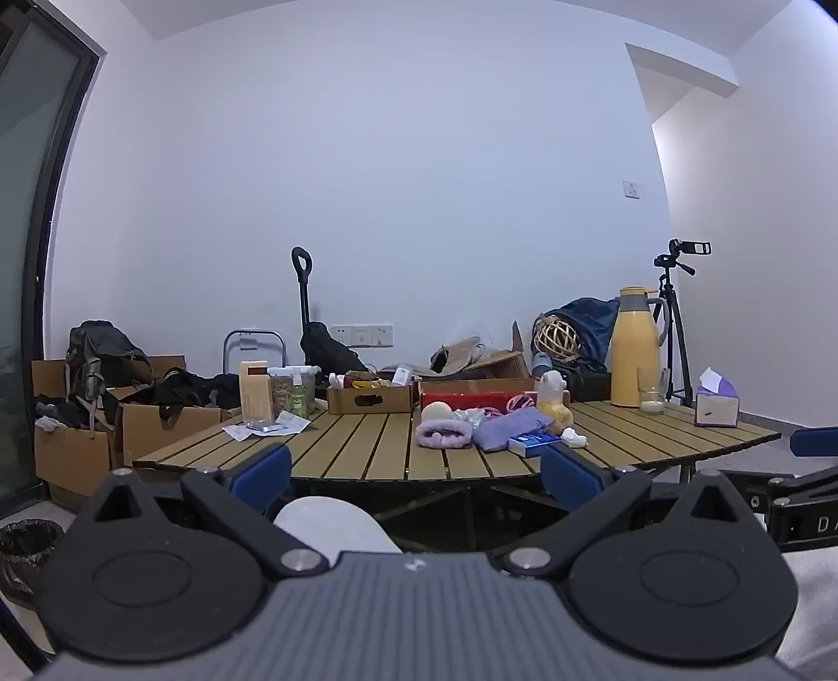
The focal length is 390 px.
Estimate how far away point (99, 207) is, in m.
1.508
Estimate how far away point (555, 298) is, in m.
1.617
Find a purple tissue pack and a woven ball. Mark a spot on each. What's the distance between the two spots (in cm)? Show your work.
Purple tissue pack: pixel (493, 434), depth ≈ 65.5 cm
Woven ball: pixel (557, 339), depth ≈ 145.4 cm
Gap in the image plane ≈ 45.2 cm
Depth gap = 145.4 − 65.5 = 79.9 cm
Total distance = √(gap in the image plane² + depth gap²) = √(45.2² + 79.9²) = 91.8 cm
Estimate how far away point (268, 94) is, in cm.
158.5
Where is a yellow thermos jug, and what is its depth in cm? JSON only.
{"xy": [635, 341], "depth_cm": 88.9}
